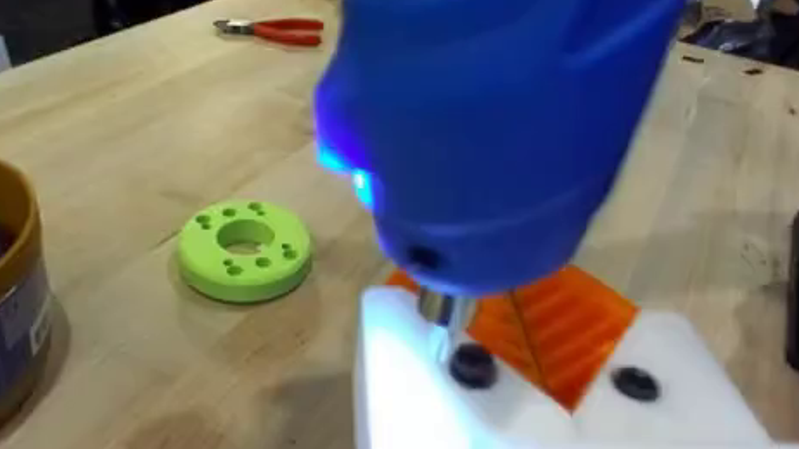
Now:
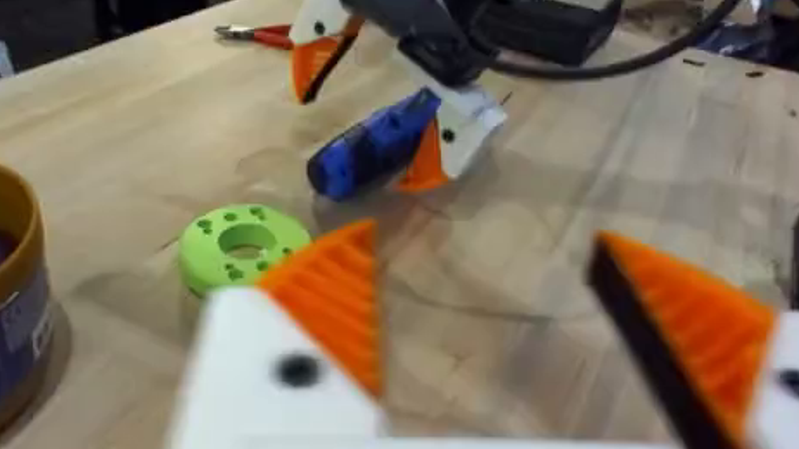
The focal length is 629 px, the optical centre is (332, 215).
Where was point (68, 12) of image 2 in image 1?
[65, 5]
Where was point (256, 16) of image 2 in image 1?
[256, 9]
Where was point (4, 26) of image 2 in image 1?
[1, 19]
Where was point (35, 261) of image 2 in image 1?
[33, 256]
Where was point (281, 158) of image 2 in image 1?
[280, 153]
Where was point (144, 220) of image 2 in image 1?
[142, 215]
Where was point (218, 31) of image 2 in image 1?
[217, 25]
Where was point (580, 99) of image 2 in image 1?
hidden
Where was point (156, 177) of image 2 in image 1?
[154, 171]
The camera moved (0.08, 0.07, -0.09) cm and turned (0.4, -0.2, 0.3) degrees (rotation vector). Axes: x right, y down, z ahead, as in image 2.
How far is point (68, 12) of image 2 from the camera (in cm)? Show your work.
In image 1: (65, 5)
Lens distortion: small
Without the rotation = (65, 5) rotated by (-0.4, 0.2, -0.3) degrees = (67, 12)
Shift in x = 67 - 68 = -1 px, too small to triangulate
Depth ≈ 334.0 cm
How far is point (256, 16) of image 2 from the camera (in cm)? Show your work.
In image 1: (256, 9)
Lens distortion: small
Without the rotation = (256, 9) rotated by (-0.4, 0.2, -0.3) degrees = (257, 14)
Shift in y = 14 - 16 = -2 px, too small to triangulate
Depth ≈ 82.7 cm
